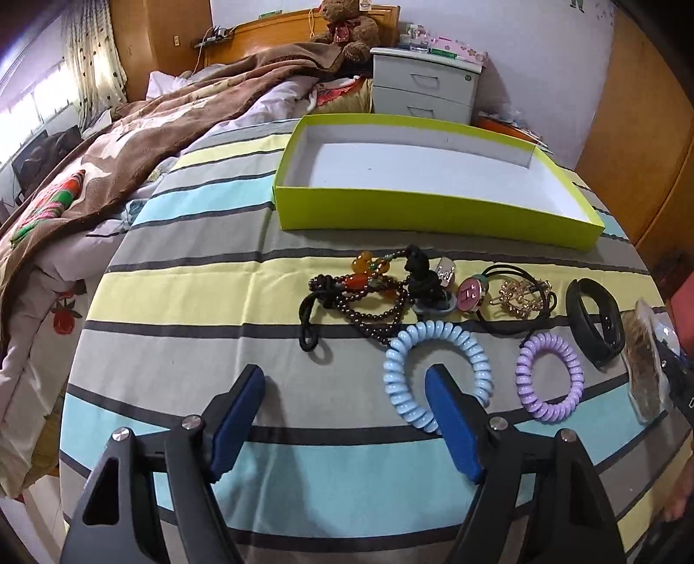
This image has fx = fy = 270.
depth from camera for the point at (234,239)
Tell me briefly. 0.169 m or so.
How far away does the point at (318,434) sit from the point where this was shot? Tell me briefly. It's 0.104 m away.
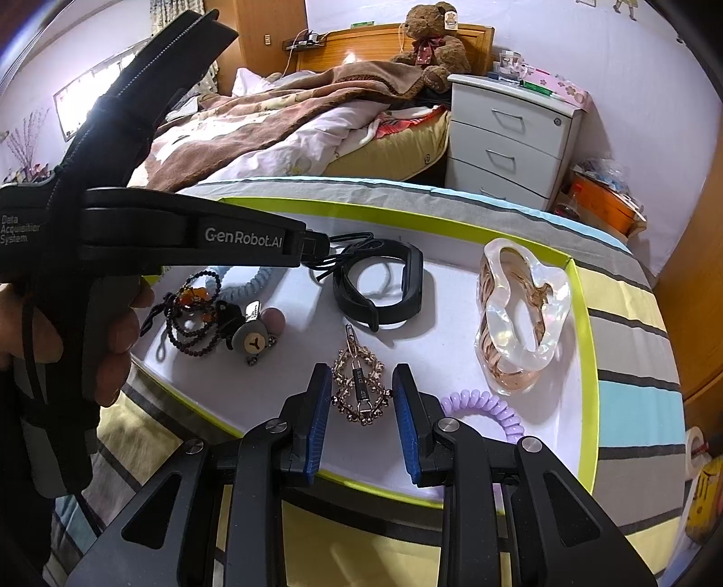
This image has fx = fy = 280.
depth from camera for the point at (513,247)
Tell me briefly. 0.146 m or so.
How far away does the point at (274,159) sit from the point where this was shot? Tell me briefly. It's 0.485 m away.
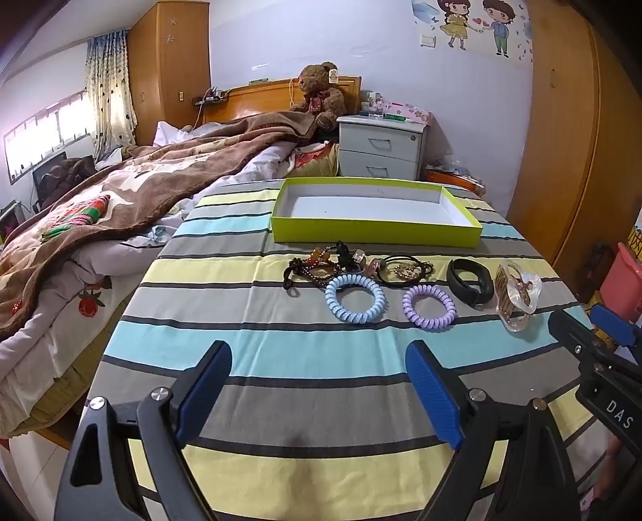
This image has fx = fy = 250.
depth from camera for the point at (472,337)
Tell me briefly. 0.186 m or so.
How far away does the point at (234,246) sit from the point where this was shot? Tell me briefly. It's 0.293 m away.
